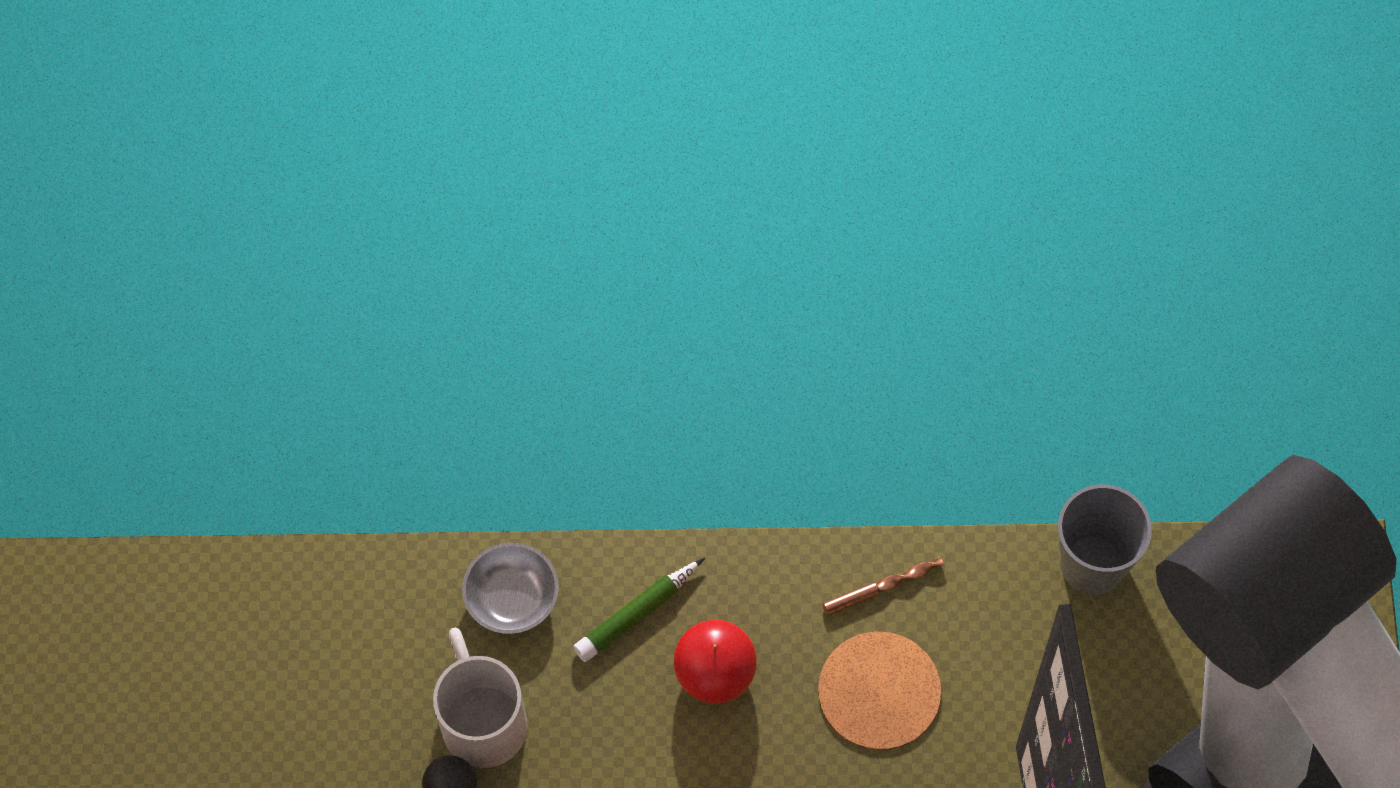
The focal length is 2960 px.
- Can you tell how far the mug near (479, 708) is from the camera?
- About 236 centimeters.
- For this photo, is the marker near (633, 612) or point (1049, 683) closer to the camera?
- Closer: point (1049, 683)
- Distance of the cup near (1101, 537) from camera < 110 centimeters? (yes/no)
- no
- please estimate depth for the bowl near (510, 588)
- 240 centimeters or so.
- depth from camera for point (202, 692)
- Somewhere near 237 centimeters.
